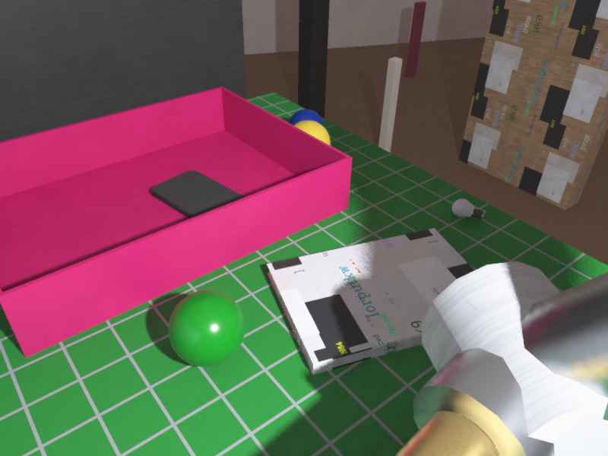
nearest to cam (the ball at pixel (207, 328)|the bulb at pixel (467, 210)):
the ball
the book at pixel (364, 296) observed depth:
513mm
distance camera to point (268, 433):
404mm
